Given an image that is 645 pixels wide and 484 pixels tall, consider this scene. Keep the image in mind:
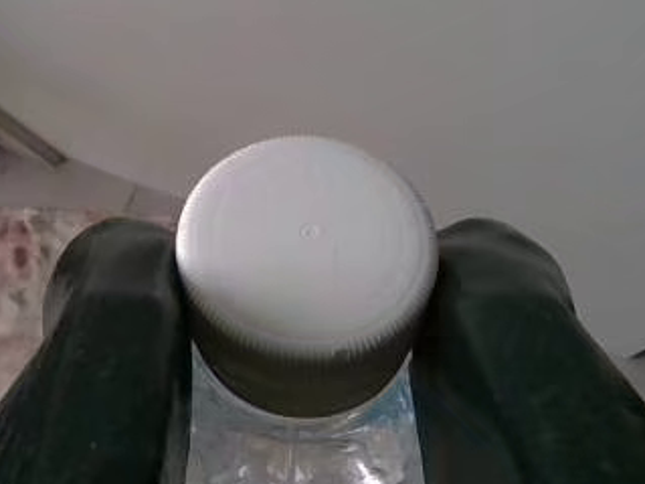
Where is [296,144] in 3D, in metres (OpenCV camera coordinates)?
(-0.003, -0.011, 0.091)

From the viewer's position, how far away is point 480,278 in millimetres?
78

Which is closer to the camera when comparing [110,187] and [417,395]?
[417,395]

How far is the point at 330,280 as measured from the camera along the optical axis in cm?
8.2

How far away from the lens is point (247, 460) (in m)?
0.107

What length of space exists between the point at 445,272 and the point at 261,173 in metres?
0.022

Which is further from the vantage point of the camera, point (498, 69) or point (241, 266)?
point (498, 69)

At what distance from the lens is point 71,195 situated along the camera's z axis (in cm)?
87.9

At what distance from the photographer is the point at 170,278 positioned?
80 mm

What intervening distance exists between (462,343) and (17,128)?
0.812 m

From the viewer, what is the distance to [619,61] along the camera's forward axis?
0.260 m

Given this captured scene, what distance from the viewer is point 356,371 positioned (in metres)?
0.081

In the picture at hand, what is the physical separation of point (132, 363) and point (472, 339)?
2.9cm

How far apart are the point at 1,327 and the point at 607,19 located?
0.765 m

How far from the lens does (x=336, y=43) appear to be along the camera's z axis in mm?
314

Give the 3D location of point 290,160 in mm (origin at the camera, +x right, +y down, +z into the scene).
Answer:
(-4, -9, 90)

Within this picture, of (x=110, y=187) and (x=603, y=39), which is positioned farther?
(x=110, y=187)
